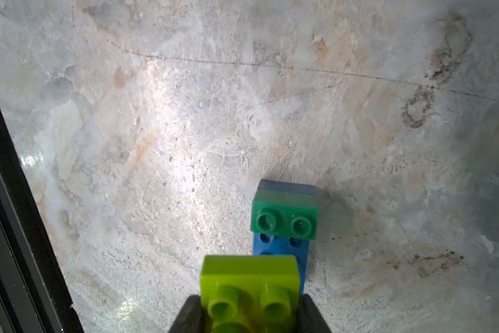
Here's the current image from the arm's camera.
- the blue brick at [271, 185] in-plane gripper correction: 1.7 cm right, then 1.0 cm up
- axial distance tip to the blue brick at [271, 185]: 6.7 cm
- tool-frame move to the lime green lego brick at [249, 286]: 0.2 cm right, then 2.1 cm up, then 0.8 cm back
